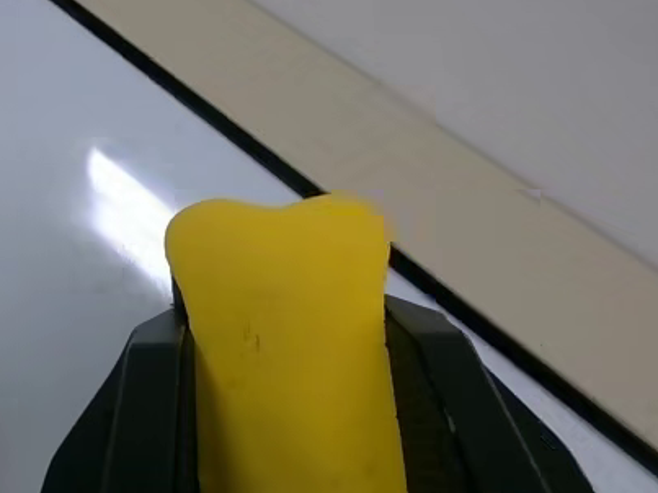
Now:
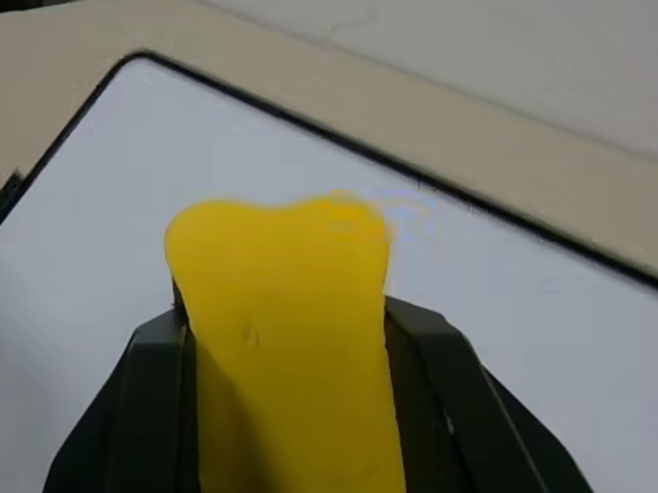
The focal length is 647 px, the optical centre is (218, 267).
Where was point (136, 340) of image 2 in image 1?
on the gripper
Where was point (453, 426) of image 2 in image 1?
on the gripper
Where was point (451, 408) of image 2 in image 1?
on the gripper
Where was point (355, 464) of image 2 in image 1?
moved
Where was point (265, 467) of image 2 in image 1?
moved
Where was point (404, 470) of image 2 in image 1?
on the gripper
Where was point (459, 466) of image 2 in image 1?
on the gripper
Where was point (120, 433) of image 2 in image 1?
on the gripper
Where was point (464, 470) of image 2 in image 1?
on the gripper
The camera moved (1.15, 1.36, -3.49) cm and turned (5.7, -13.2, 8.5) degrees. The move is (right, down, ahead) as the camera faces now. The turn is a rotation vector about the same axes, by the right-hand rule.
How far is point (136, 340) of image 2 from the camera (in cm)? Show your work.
In image 1: it moves with the camera, so can't triangulate
Estimated depth ≈ 8.7 cm
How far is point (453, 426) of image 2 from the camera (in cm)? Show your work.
In image 1: it moves with the camera, so can't triangulate
Estimated depth ≈ 6.8 cm
